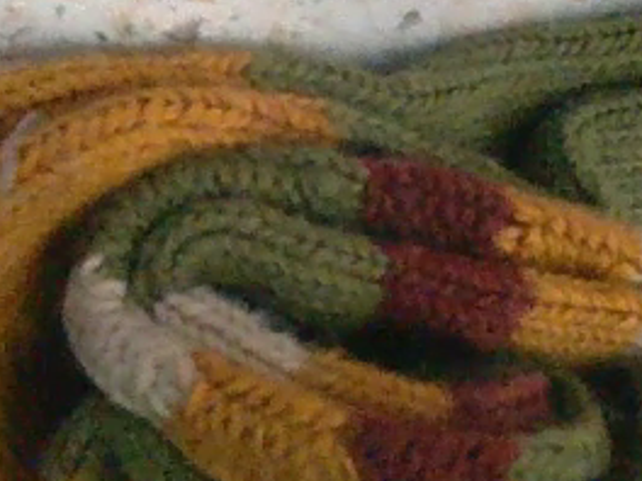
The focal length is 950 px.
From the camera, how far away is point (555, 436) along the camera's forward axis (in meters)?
0.061

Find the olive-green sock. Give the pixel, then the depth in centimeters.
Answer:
[280,387], 5.9 centimeters

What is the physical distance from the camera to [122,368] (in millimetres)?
59

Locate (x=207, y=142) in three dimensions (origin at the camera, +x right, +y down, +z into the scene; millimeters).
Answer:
(-7, -7, 63)

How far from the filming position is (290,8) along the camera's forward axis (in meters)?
0.067

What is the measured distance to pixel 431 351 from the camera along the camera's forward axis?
6.7 cm

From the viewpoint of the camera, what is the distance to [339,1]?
0.068 metres

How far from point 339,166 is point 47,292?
0.021m

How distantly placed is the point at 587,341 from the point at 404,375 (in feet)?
0.042

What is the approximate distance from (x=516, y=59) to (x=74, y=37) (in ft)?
0.109

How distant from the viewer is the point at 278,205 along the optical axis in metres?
0.064

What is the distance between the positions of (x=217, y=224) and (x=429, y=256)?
0.57 inches

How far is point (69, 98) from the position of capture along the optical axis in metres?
0.063

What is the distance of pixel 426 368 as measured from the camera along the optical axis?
0.220 ft

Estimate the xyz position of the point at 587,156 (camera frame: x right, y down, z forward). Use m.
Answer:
(0.021, -0.007, 0.073)
